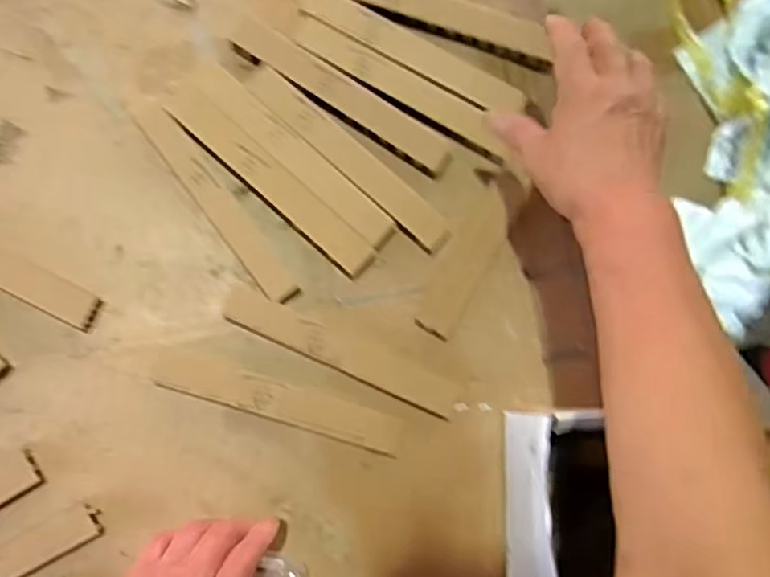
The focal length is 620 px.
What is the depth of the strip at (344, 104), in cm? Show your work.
Edges: (236, 24), (447, 164)
Actual size: about 20.8 cm
Size in pixels = sqrt((447 - 236)^2 + (164 - 24)^2) = 253 px
Depth = focal length * actual size / size in pixels = 620 * 20.8 / 253 = 51.0 cm
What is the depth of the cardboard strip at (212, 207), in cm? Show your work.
Edges: (139, 98), (288, 300)
Actual size: about 20.1 cm
Size in pixels = sqrt((288 - 139)^2 + (300 - 98)^2) = 251 px
Depth = focal length * actual size / size in pixels = 620 * 20.1 / 251 = 49.6 cm
